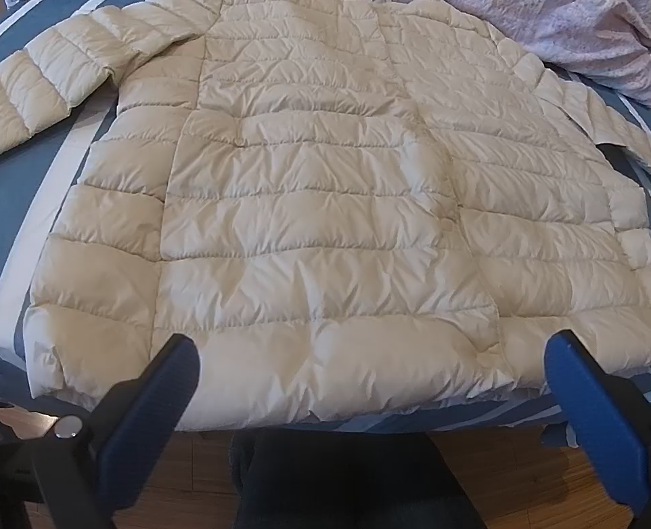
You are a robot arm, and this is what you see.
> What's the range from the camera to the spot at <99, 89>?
342 mm
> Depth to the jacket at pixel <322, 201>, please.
266 mm
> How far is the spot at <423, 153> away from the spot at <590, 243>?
169 mm
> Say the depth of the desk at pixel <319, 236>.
This photo doesn't show any desk.
